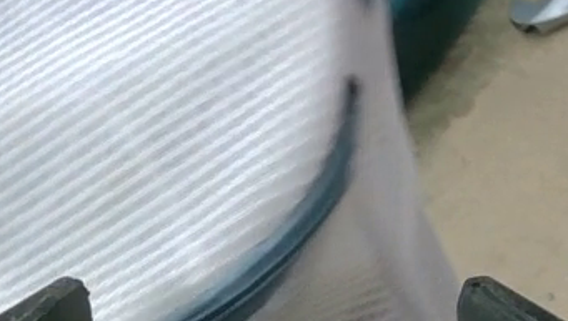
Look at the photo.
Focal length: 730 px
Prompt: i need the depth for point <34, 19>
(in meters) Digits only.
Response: 0.196

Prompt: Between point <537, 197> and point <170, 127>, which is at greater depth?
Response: point <537, 197>

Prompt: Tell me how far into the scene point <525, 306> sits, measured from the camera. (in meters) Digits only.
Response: 0.120

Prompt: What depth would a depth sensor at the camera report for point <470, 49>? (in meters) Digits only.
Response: 0.571

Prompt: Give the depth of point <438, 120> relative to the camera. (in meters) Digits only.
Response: 0.546

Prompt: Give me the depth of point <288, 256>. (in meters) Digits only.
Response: 0.153

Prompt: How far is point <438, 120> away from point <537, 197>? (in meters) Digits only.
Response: 0.126

